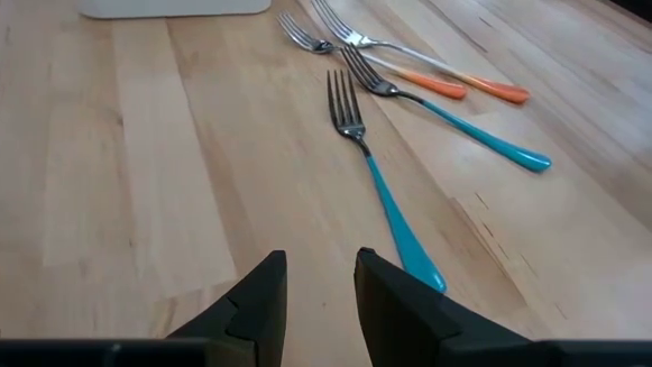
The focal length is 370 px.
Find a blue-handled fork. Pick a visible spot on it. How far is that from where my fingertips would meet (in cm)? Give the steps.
Where the fingertips would meet: pixel (326, 263), depth ≈ 10.9 cm
Blue-handled fork: pixel (531, 159), depth ≈ 25.0 cm
Ahead = object depth - fingertip depth = 25.0 - 10.9 = 14.1 cm
Right of the fingertips ≈ 15.6 cm
Down from the fingertips ≈ -4.7 cm
Straight-line distance = √(ahead² + right² + down²) = √(14.1² + 15.6² + (-4.7)²) = 21.5 cm
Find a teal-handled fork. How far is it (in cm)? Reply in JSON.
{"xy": [346, 119], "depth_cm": 26.6}
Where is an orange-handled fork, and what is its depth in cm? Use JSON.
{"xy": [319, 46], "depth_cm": 32.3}
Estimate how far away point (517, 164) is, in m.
0.254
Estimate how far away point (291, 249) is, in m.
0.198
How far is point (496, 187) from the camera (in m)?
0.238
